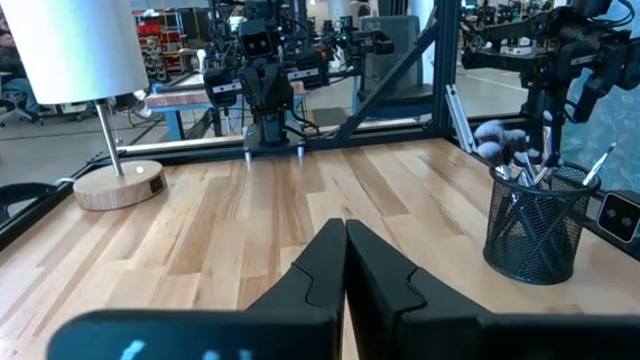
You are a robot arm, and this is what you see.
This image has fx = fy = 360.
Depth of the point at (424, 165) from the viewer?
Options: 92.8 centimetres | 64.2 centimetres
64.2 centimetres
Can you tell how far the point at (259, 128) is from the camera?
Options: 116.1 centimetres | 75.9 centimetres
75.9 centimetres
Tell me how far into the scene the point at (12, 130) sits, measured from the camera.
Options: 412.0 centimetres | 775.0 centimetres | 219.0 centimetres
412.0 centimetres
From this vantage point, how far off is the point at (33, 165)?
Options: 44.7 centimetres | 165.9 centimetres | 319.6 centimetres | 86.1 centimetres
319.6 centimetres
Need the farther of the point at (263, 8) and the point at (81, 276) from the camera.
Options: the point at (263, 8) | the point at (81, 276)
the point at (263, 8)
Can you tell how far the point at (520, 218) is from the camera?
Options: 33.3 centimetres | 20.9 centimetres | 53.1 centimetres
33.3 centimetres
